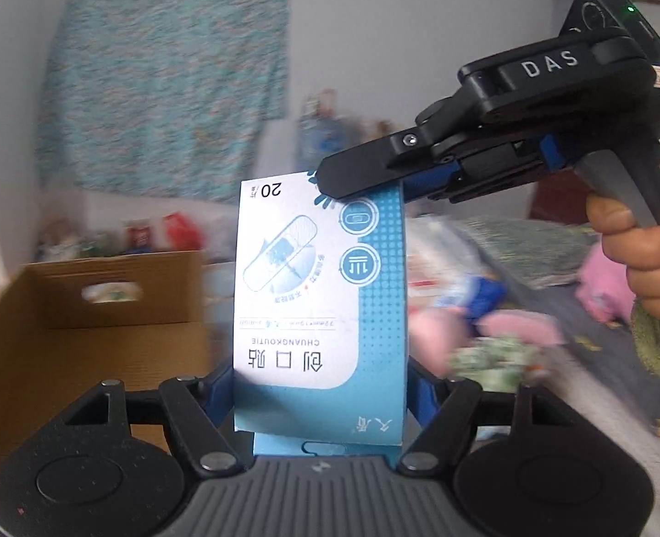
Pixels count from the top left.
> Estimate how far from the lens the teal floral cloth at (164, 91) is. Round it.
Approximately 1.5 m.
> Less than 0.93 m from the camera: is that where the spot at pixel (194, 153) is? Write 1 for yes and 0 for no.
0
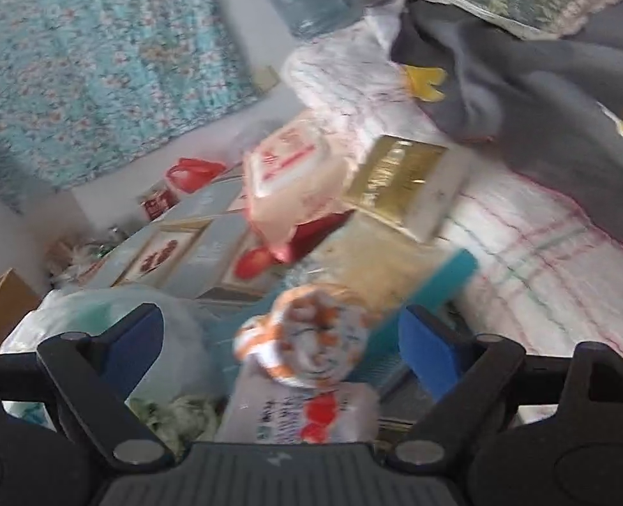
> Estimate how far from the lens the pink-red tissue pack at (292, 175) is. Round it.
Approximately 0.4 m.
> Less than 0.1 m from the camera: is that where the spot at pixel (524, 209) is? Write 1 for yes and 0 for no.
0
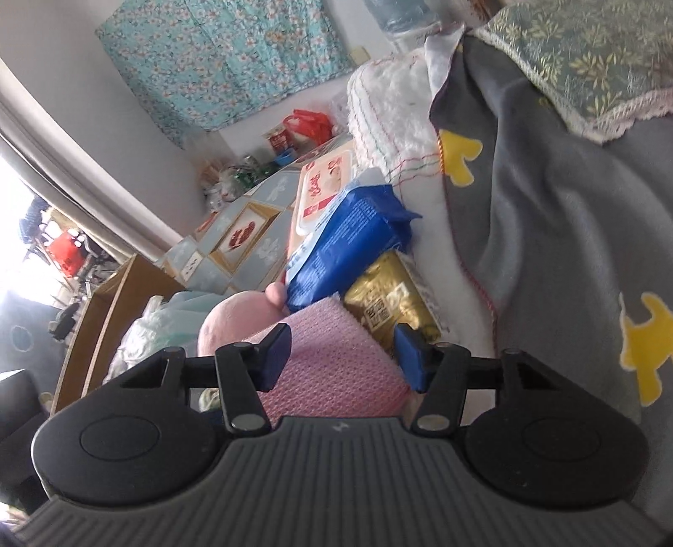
> Estimate how far from the lens the gold pack at (387, 303) is. Round it.
Approximately 0.2 m.
> Less than 0.65 m from the camera: is that where the spot at pixel (368, 137) is? Write 1 for yes and 0 for no.
1
